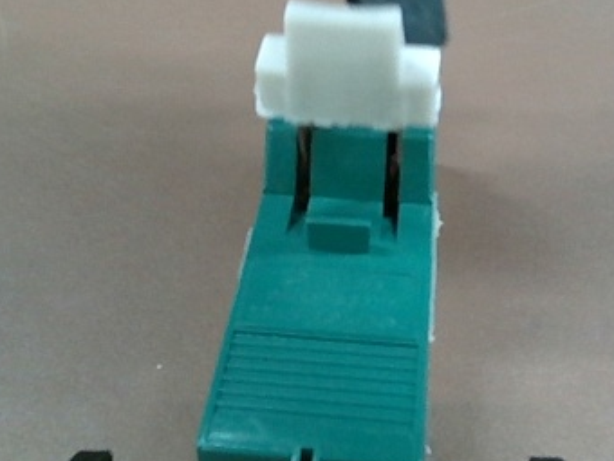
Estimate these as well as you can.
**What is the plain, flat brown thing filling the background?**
a flat work surface

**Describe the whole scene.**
A green plastic piece with ridges near its lower end and two dark slots near its upper end lies on a plain brown surface. A white blocky part sits at its top, with something dark behind it. Small dark tips, probably the gripper's, show at the bottom edge of the picture.

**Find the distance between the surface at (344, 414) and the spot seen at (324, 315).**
2.3 cm

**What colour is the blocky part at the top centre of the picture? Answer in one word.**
White

